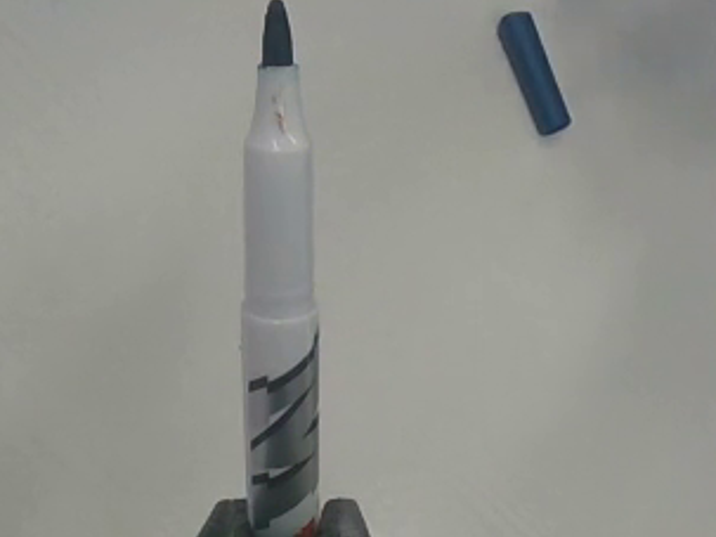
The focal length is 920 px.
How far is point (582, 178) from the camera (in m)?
0.317
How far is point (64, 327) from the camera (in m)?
0.226
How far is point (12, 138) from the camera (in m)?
0.231
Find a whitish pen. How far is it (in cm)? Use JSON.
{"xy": [277, 299], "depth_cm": 11.3}
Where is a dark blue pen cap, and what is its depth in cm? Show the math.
Location: (532, 72)
Endpoints: (509, 12), (558, 130)
Span in pixels = √((558 - 509)² + (130 - 12)²) = 128 px
Physical span ≈ 4.3 cm
Distance from the camera = focal length · physical span / span in pixels = 920 · 4.3 / 128 = 30.9 cm
